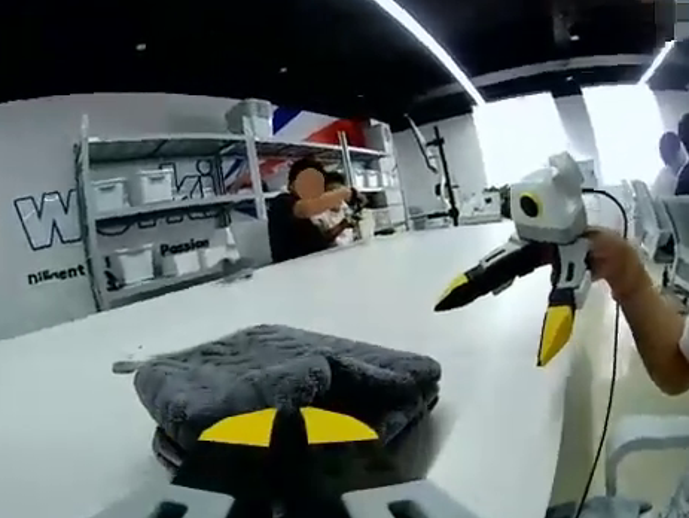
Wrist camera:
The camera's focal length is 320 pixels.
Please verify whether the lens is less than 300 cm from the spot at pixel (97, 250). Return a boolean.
True
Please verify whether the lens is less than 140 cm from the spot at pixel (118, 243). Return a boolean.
False
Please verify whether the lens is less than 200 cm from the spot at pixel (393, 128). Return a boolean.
False
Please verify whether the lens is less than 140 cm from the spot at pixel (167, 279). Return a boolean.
False
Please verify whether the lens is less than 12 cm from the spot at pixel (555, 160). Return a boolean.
False
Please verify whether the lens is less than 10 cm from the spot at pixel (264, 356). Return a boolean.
False
